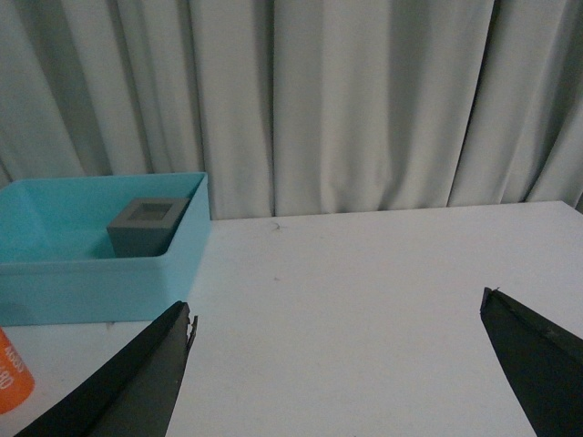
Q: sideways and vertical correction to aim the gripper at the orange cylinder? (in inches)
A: 10.8 to the left and 9.4 down
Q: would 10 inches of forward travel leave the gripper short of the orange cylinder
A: no
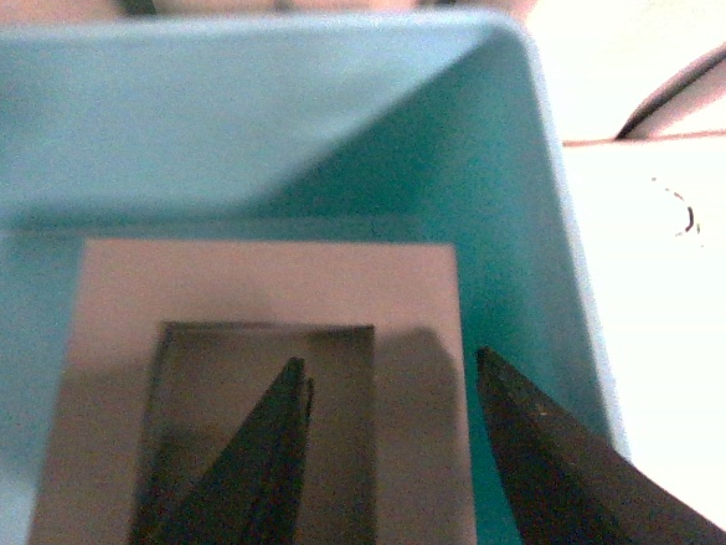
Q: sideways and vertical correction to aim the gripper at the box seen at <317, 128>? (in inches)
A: 0.5 to the left and 1.1 up
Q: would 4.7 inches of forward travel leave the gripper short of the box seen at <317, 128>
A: no
